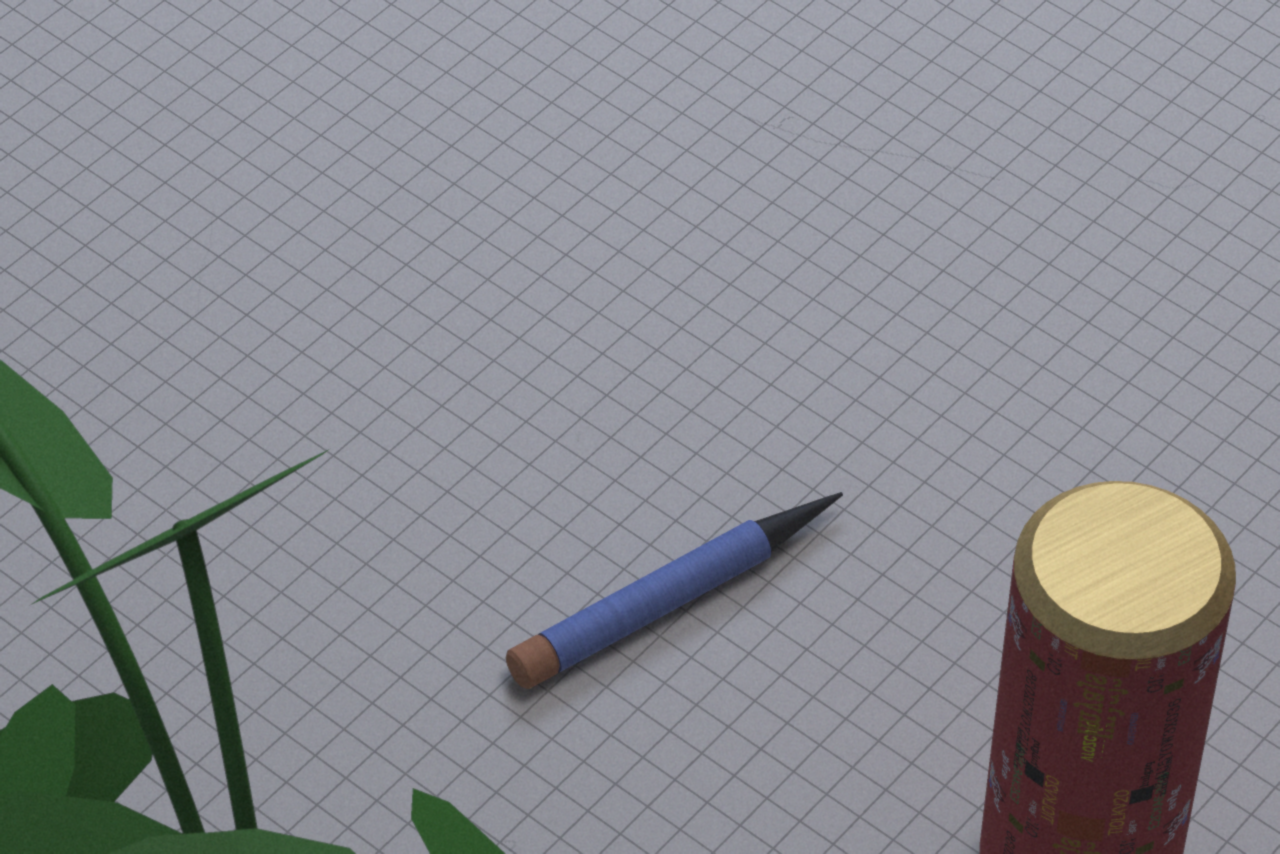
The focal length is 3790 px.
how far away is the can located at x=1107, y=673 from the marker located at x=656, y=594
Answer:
Around 18.8 centimetres.
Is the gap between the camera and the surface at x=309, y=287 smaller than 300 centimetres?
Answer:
Yes.
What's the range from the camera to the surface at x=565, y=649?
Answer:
Around 103.9 centimetres.
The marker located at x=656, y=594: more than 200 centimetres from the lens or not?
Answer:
No.
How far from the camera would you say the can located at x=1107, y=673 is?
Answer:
Around 89.6 centimetres.
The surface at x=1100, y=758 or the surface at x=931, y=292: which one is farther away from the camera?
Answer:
The surface at x=931, y=292.
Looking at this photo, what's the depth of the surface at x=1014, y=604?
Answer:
Around 91.0 centimetres.
